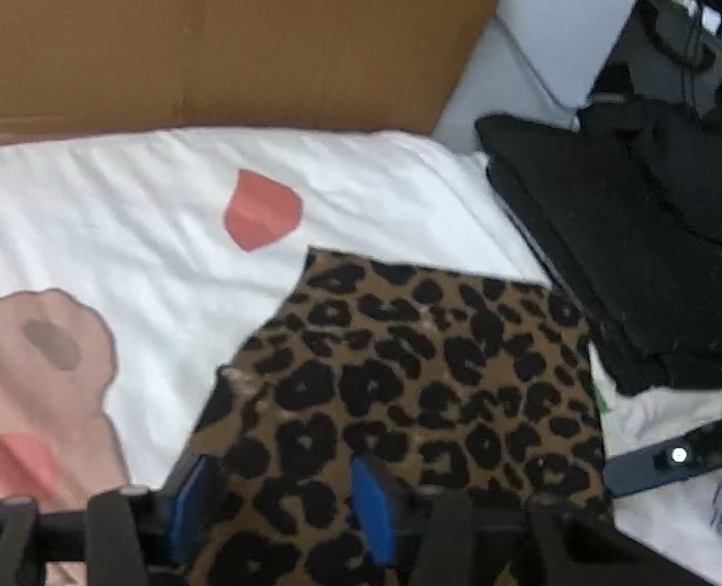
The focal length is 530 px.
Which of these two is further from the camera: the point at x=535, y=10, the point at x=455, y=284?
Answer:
the point at x=535, y=10
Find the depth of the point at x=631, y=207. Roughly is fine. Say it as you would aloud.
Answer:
four hundred seventy millimetres
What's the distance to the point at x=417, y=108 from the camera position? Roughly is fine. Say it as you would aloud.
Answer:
four hundred thirty-eight millimetres
